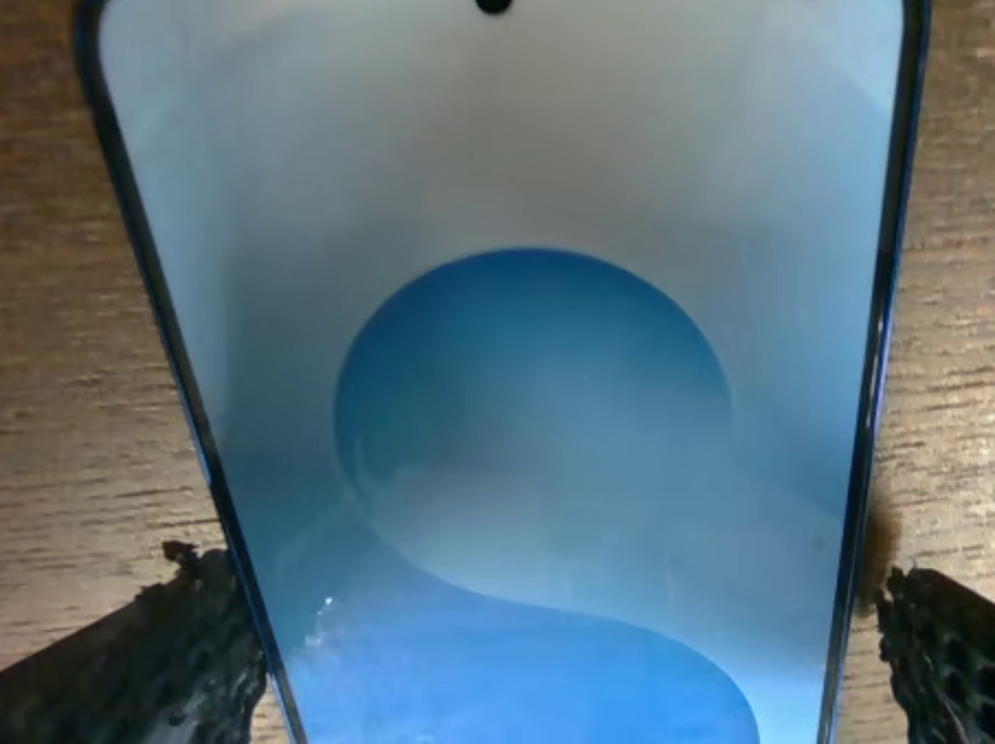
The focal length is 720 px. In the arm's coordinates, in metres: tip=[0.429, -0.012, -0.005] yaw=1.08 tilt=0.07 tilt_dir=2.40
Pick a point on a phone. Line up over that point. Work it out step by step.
Phone: at (510, 181)
Where the gripper would land: (585, 601)
Offset right in the picture ≈ -0.007 m
Offset up in the picture ≈ 0.056 m
Picture right, in the arm's axes = (cos(yaw), sin(yaw)) = (cos(1.08), sin(1.08)) = (0.471, 0.882)
Picture up, in the arm's axes = (-sin(yaw), cos(yaw)) = (-0.882, 0.471)
Move = offset right * picture right + offset up * picture up = -0.007 * (0.471, 0.882) + 0.056 * (-0.882, 0.471) = (-0.053, 0.020) m
New position = tip + move = (0.429, -0.012) + (-0.053, 0.020) = (0.376, 0.008) m
Distance to move = sqrt((-0.053)^2 + 0.020^2) = 0.057 m
Lined up already (within 0.02 m)? 0.057 >= 0.02, so no
